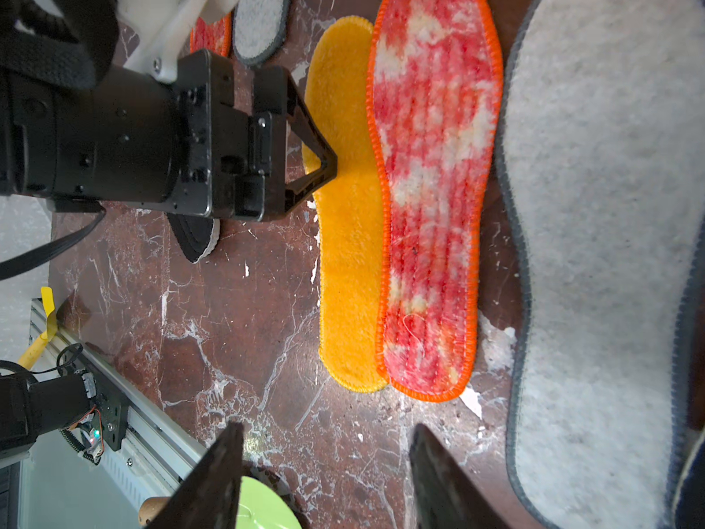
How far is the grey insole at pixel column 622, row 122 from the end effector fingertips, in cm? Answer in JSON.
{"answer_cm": 17.5}

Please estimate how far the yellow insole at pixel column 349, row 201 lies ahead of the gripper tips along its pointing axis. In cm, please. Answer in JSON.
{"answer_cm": 13.9}

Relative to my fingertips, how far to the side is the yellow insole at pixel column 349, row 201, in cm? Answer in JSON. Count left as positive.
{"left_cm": -1.6}

